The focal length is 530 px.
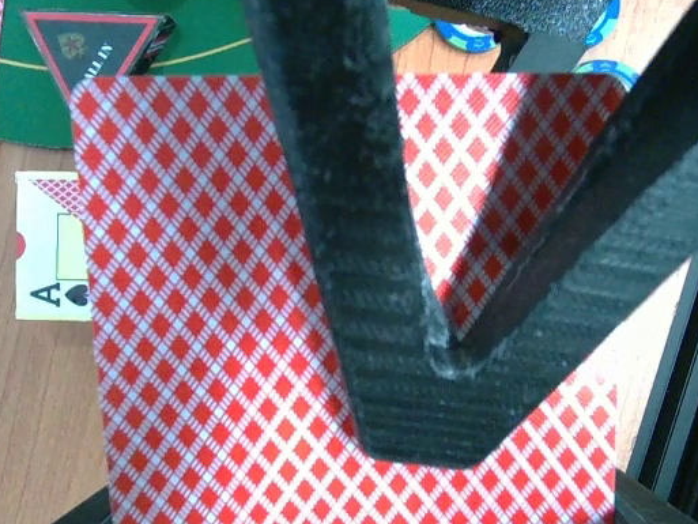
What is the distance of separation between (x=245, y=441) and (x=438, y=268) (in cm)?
3.1

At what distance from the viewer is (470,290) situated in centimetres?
6.3

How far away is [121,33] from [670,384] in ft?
1.014

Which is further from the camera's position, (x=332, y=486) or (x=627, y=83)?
(x=627, y=83)

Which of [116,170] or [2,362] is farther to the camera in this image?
[2,362]

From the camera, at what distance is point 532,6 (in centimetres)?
9.8

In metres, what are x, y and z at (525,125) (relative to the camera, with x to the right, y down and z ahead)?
(0.020, -0.016, 0.061)

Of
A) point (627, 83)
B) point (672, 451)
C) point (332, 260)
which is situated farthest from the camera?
point (672, 451)

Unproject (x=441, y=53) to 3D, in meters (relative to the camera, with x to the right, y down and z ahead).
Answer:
(0.042, -0.094, 0.244)

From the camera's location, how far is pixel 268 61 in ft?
0.141

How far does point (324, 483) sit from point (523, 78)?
0.053m

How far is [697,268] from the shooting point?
0.253 meters

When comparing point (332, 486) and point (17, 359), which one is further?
point (17, 359)

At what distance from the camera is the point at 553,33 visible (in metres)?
0.100

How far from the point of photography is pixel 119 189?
0.059 metres

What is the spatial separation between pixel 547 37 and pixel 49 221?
0.215 metres

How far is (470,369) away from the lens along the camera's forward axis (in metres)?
0.056

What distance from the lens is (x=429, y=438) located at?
61 mm

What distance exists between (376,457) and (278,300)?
2.2cm

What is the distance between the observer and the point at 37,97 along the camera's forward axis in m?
0.256

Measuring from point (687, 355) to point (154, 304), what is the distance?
10.82 inches

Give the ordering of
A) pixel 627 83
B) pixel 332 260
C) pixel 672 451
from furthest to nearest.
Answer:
pixel 672 451
pixel 627 83
pixel 332 260

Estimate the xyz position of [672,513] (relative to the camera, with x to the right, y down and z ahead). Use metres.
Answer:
(0.042, 0.032, 0.065)
